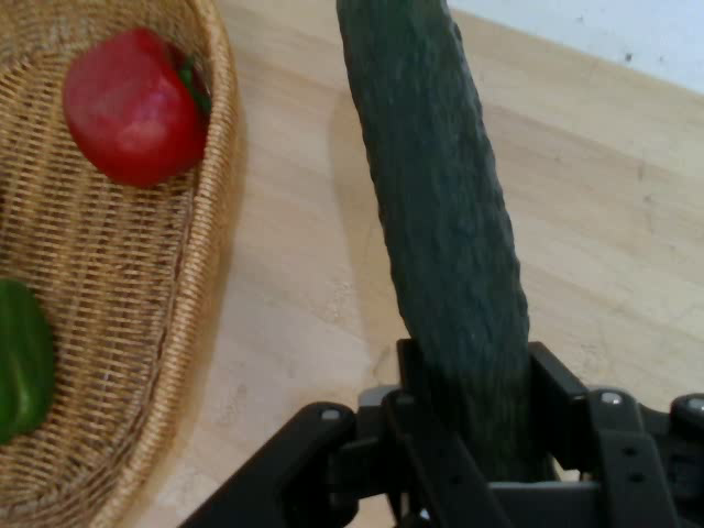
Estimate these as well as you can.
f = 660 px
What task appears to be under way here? The gripper seems to be moving a cucumber into or out of the basket.
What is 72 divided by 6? It is 12.
Has the board near x=616, y=253 got more than 63cm of space between it and the camera? no
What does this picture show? A black robotic gripper holds a dark green cucumber over a light wooden surface, next to a wicker basket with a red vegetable and a green one inside.
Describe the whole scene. A black gripper reaches in from the bottom of the view and grips a long, bumpy cucumber above a pale wooden surface. On the left is a woven basket containing a shiny red vegetable or fruit with a green stem and a glossy green one. A patch of white surface shows in the top right corner.
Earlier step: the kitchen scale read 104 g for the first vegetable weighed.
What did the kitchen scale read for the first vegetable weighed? It read 104 g.
